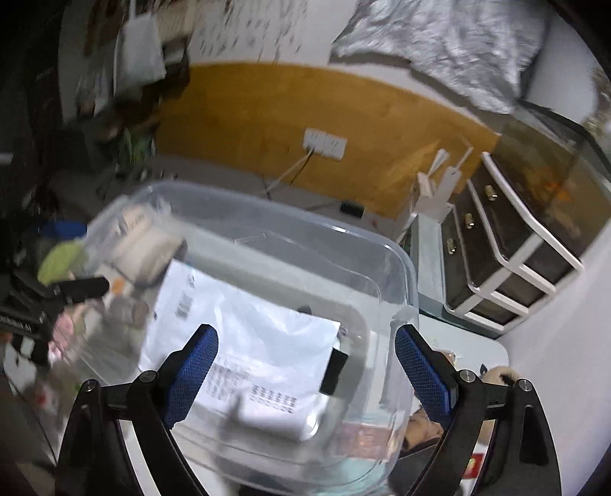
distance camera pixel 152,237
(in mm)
roughly 398 mm
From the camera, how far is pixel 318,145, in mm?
roughly 855 mm
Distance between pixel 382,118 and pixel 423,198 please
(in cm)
roughly 32.8 cm
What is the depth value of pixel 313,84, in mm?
roughly 679 mm
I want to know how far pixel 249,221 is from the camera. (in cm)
roughly 29.1 cm
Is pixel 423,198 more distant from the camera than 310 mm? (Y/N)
Y
